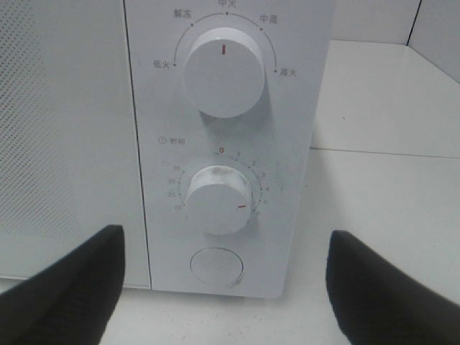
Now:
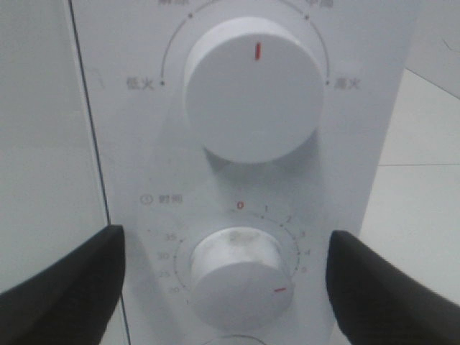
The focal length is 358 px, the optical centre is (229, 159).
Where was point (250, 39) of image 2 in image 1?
[219, 42]
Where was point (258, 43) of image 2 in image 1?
[223, 45]
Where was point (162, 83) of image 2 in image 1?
[174, 65]
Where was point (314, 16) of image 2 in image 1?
[266, 29]
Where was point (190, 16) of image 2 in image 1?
[191, 25]
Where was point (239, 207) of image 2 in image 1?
[221, 151]
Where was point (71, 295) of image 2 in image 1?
on the gripper
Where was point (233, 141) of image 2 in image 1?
[211, 102]
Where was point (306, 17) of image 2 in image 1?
[261, 29]
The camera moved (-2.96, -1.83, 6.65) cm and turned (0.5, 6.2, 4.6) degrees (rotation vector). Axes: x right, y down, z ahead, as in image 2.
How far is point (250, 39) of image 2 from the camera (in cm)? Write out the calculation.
In image 1: (219, 42)
Lens distortion: small
Without the rotation = (219, 42) rotated by (-0.5, -6.2, -4.6) degrees = (171, 47)
Shift in x = 171 - 250 = -79 px
Pixels from centre = 171 - 229 = -58 px
Depth = (focal length * move right - pixels from centre * move ahead) / shift = (358 * (-2.96) - (-58) * 6.65) / (-79) = (-1059.68 - (-385.7)) / (-79) = -673.98 / (-79) = 8.5 cm
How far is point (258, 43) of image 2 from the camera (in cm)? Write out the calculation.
In image 1: (223, 45)
Lens distortion: small
Without the rotation = (223, 45) rotated by (-0.5, -6.2, -4.6) degrees = (175, 50)
Shift in x = 175 - 258 = -83 px
Pixels from centre = 175 - 229 = -54 px
Depth = (focal length * move right - pixels from centre * move ahead) / shift = (358 * (-2.96) - (-54) * 6.65) / (-83) = (-1059.68 - (-359.1)) / (-83) = -700.58 / (-83) = 8.4 cm
